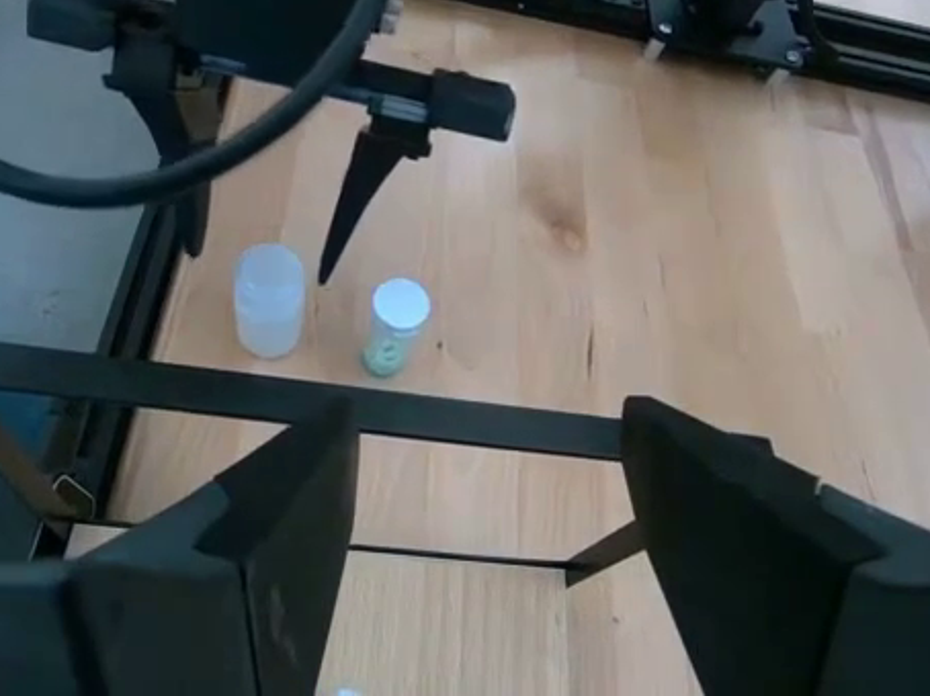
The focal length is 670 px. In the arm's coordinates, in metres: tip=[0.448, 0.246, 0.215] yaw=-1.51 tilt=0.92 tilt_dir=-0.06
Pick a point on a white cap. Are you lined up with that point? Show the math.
White cap: pixel (400, 295)
Spot straight below the gripper: (374, 604)
Error right in the image ≈ 0.005 m
Error up in the image ≈ 0.131 m
Image right, in the arm's axes = (cos(yaw), sin(yaw)) = (cos(-1.51), sin(-1.51)) = (0.061, -0.998)
Image up, in the arm's axes = (-sin(yaw), cos(yaw)) = (0.998, 0.061)
Move = error right × image right + error up × image up = 0.005 × (0.061, -0.998) + 0.131 × (0.998, 0.061) = (0.131, 0.003) m
Target = tip + move = (0.448, 0.246) + (0.131, 0.003) = (0.579, 0.249) m
Length of the move = √(0.131² + 0.003²) = 0.131 m
Lined up (within 0.02 m)? 0.131 ≥ 0.02, so no
